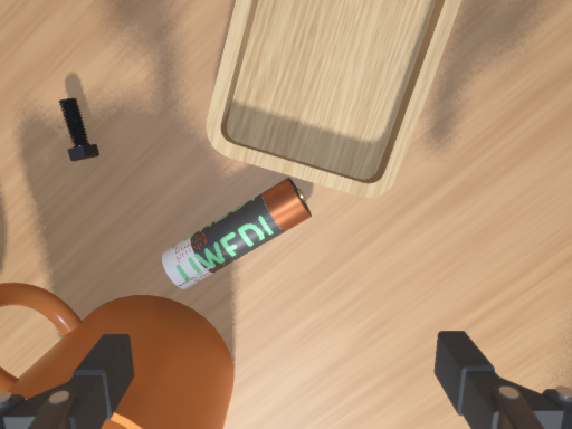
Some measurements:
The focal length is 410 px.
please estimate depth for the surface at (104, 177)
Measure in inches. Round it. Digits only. 8
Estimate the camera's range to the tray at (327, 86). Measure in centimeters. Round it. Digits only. 18
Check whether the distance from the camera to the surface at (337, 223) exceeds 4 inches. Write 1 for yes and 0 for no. 1
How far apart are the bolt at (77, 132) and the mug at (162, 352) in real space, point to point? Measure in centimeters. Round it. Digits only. 11
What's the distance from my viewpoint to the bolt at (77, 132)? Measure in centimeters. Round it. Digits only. 18
